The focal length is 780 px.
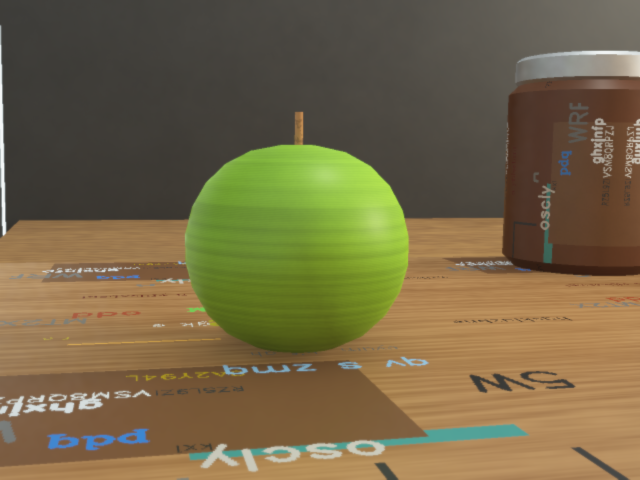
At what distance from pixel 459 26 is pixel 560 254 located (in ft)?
1.573

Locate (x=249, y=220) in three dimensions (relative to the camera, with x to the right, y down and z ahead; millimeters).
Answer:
(-19, -5, 214)

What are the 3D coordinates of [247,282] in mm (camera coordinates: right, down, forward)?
(-20, 12, 214)

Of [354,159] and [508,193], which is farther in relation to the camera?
[508,193]

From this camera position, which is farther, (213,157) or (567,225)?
(213,157)

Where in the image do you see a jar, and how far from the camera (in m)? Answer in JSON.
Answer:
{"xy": [574, 164], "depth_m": 0.410}

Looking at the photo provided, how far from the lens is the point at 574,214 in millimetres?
412

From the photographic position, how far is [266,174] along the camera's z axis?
0.219 meters

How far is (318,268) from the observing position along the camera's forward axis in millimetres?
212

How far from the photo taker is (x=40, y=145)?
72.8cm

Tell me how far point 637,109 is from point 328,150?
23.9 cm

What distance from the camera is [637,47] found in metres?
0.898

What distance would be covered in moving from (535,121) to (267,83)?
1.340 feet

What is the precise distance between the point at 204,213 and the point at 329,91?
596mm

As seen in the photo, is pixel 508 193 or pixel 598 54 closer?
pixel 598 54

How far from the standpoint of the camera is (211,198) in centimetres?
22.5

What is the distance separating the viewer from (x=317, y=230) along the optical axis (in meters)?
0.212

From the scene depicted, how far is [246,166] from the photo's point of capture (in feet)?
0.738
